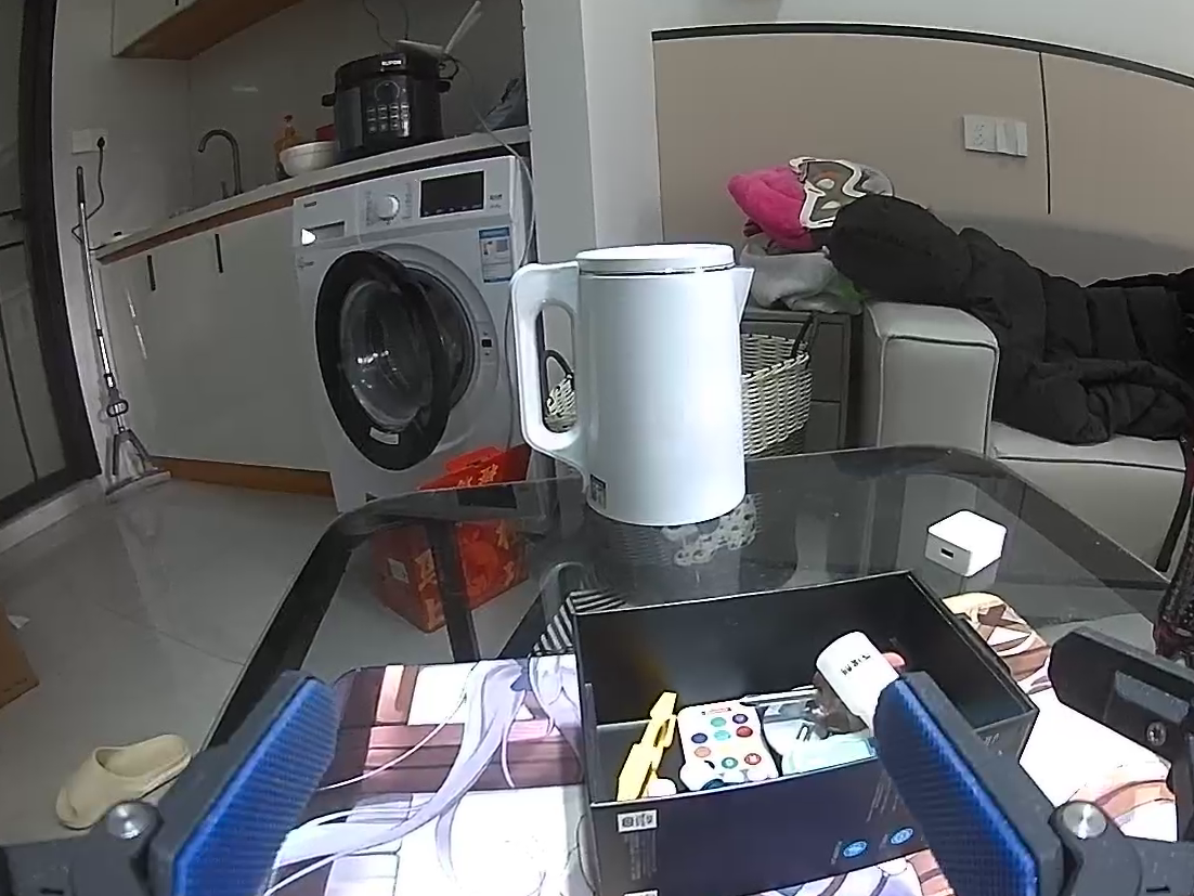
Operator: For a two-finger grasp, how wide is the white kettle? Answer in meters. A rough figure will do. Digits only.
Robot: 0.19
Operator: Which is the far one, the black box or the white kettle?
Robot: white kettle
